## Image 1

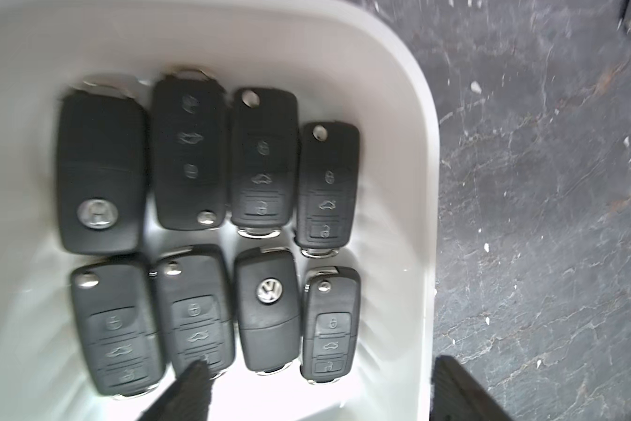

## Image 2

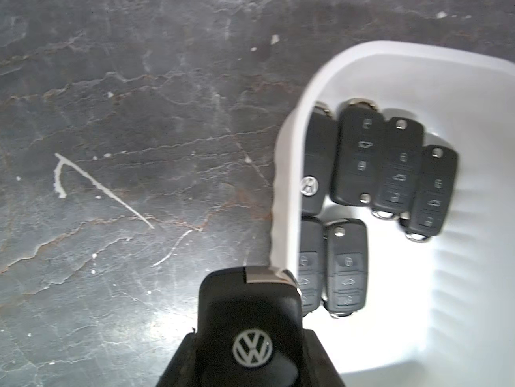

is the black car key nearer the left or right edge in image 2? right
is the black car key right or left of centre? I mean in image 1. left
